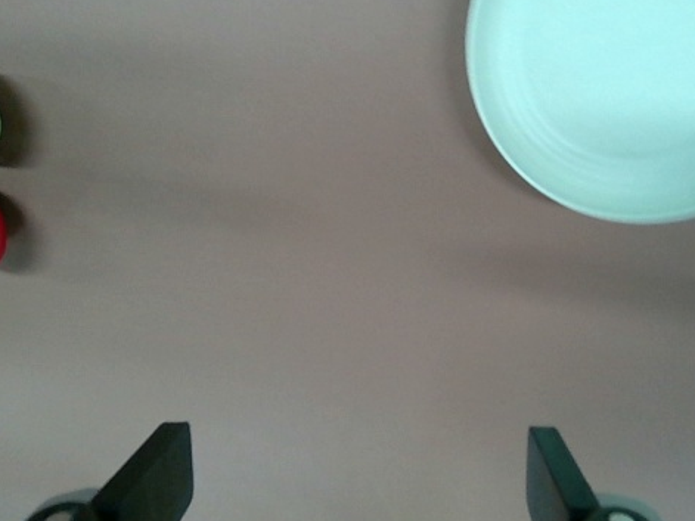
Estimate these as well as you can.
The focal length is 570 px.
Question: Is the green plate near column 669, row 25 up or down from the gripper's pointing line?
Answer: Shift up.

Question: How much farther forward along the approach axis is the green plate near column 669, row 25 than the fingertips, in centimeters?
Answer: I'd say 20.5 centimeters.

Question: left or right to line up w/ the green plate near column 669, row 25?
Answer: That's right.

